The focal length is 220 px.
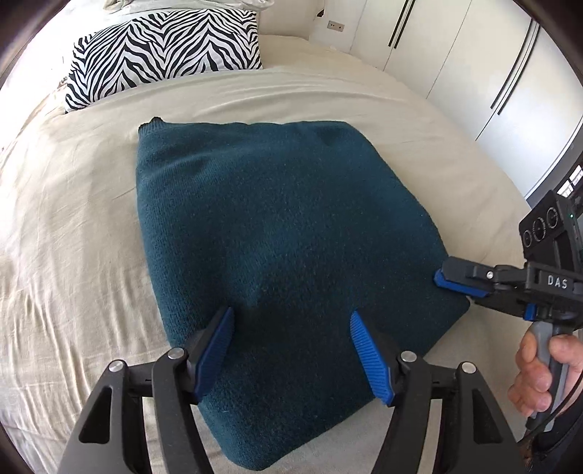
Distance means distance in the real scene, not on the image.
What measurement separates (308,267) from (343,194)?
71 mm

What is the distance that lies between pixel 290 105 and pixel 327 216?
26.3 cm

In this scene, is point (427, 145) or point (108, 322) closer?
point (108, 322)

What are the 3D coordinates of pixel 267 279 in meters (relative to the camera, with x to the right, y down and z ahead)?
(-0.014, 0.016, 0.123)

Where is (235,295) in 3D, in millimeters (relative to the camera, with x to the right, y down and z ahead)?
(-30, 24, 115)

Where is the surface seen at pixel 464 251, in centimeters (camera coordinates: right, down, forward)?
(20.9, 0.0, 21.3)

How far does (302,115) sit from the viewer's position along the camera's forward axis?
0.292 meters

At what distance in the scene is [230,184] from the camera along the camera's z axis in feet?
0.486

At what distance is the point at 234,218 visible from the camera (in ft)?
0.448

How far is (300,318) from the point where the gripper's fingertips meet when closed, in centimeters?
1.4

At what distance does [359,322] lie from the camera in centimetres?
10.2

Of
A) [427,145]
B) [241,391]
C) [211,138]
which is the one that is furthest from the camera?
[427,145]

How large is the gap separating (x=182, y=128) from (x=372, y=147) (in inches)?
7.96

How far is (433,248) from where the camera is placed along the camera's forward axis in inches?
6.27

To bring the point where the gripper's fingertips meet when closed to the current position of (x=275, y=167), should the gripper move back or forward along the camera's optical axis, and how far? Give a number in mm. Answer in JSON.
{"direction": "forward", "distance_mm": 36}

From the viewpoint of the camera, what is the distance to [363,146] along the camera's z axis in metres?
0.217

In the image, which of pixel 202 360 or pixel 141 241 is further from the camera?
pixel 141 241

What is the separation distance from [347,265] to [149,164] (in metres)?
0.181

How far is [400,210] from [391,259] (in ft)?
0.174

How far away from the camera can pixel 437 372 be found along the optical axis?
6.3 cm

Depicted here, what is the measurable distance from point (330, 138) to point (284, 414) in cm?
24.5

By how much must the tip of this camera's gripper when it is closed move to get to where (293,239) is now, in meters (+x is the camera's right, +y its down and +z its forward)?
(0.001, -0.042, 0.006)

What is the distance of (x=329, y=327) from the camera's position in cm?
11.8

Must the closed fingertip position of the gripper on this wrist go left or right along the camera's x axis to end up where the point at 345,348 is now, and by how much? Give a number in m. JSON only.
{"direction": "right", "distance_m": 0.030}

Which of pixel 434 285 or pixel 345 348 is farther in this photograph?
pixel 434 285

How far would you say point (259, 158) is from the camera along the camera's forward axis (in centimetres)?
16.9

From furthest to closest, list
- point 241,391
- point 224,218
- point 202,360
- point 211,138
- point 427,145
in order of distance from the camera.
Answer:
point 427,145 > point 211,138 > point 224,218 > point 241,391 > point 202,360
